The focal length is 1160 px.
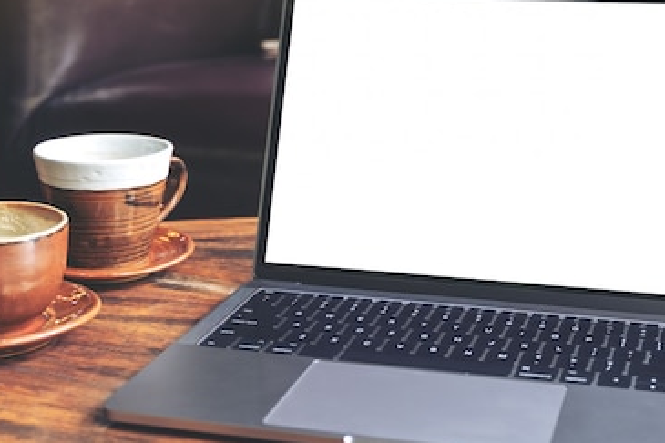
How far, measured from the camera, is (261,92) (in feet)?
5.42

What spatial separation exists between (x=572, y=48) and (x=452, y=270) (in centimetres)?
19

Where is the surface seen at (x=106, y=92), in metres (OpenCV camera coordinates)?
(-0.33, -0.19, 1.70)

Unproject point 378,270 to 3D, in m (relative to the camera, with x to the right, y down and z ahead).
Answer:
(0.03, 0.04, 0.85)

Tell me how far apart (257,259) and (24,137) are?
2.99ft

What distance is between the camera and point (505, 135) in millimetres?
851

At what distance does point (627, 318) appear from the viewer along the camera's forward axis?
2.55ft

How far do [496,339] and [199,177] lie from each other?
3.03 feet

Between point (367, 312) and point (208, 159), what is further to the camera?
point (208, 159)

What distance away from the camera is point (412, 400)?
0.65m

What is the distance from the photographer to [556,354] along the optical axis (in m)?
0.71

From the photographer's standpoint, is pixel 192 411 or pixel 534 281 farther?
pixel 534 281

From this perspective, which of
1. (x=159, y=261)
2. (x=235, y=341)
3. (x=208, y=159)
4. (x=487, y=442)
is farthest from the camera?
(x=208, y=159)

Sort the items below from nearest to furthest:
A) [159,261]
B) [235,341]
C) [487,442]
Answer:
[487,442] → [235,341] → [159,261]

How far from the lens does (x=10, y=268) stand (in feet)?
2.31

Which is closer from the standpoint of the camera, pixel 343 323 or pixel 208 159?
pixel 343 323

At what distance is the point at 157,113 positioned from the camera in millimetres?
1630

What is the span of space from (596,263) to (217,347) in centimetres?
27

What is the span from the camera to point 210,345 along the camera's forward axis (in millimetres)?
745

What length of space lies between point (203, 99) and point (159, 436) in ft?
3.46

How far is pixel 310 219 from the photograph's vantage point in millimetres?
876

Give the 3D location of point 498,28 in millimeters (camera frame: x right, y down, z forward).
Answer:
(125, -145, 867)

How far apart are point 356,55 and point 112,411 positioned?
1.22ft
